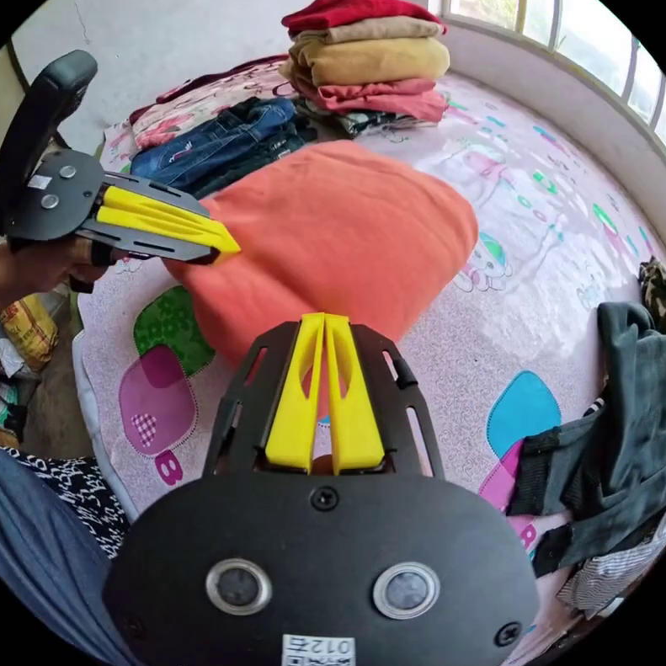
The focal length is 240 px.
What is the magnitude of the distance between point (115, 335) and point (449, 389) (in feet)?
1.82

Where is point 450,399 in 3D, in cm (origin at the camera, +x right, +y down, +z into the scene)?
(16.0, 9.2, 29.4)

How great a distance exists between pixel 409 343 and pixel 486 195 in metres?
0.43

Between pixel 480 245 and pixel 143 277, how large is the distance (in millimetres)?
645

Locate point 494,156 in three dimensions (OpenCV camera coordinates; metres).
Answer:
(0.510, -0.526, 0.497)

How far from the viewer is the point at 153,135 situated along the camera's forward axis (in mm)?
435

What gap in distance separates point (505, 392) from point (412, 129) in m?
0.74

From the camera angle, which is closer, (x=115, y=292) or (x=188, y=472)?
(x=188, y=472)

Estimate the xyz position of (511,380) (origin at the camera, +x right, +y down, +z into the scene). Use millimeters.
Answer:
(271, 75, 298)

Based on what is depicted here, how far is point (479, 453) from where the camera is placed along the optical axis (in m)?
0.27

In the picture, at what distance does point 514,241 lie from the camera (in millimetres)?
384

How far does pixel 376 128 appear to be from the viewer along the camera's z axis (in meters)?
0.49

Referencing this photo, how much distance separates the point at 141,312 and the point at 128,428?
0.20 m

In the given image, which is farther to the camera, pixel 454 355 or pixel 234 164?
pixel 234 164

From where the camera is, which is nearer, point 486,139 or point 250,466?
point 250,466

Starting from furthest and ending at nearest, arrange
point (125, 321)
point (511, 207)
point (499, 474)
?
1. point (511, 207)
2. point (125, 321)
3. point (499, 474)

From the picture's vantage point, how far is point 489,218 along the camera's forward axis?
0.40 metres

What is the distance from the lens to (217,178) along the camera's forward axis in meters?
0.41

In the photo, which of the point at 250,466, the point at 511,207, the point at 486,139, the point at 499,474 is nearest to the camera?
the point at 250,466

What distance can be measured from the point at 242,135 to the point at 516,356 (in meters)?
0.66

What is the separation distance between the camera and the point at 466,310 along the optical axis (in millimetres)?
336

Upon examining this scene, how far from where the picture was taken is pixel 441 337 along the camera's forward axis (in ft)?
1.06

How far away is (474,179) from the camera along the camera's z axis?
446 mm
